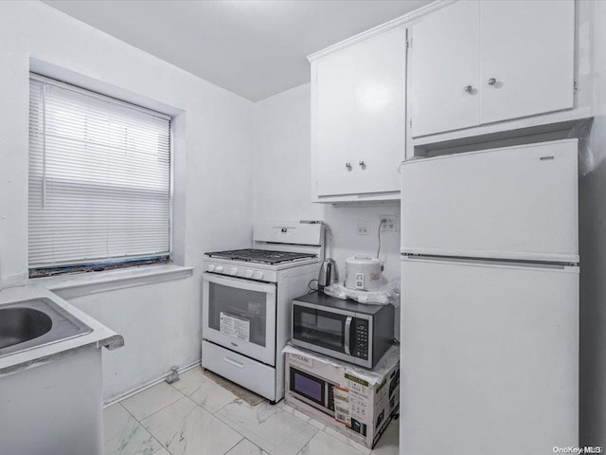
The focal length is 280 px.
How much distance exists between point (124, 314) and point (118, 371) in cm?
39

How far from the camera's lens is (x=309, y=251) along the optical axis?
8.19 feet

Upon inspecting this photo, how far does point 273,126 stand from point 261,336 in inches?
77.1

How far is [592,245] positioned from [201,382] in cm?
255

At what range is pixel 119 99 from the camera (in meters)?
2.10

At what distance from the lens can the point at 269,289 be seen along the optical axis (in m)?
1.90

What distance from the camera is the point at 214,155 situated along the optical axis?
2.56 meters

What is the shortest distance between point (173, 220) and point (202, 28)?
1461 millimetres

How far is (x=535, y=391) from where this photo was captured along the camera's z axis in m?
1.09

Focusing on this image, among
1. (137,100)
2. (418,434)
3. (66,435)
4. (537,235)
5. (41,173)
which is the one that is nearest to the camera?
(66,435)

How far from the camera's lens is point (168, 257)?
2457 millimetres

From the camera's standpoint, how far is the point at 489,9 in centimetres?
140

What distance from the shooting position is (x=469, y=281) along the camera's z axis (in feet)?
4.01

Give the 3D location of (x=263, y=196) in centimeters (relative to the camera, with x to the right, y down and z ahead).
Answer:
(-41, -32, 290)

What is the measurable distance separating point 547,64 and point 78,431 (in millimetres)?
2339

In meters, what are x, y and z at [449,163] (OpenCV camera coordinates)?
(0.67, -0.29, 1.29)

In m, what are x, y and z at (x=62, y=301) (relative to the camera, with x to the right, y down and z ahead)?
(-1.12, 0.35, 1.30)

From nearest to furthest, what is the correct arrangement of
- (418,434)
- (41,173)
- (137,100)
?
(418,434)
(41,173)
(137,100)

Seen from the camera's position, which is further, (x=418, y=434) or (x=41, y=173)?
(x=41, y=173)

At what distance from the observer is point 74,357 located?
2.93 feet

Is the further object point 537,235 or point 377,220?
point 377,220

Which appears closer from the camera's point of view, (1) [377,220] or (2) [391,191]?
(2) [391,191]

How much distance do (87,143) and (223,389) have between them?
2.03m
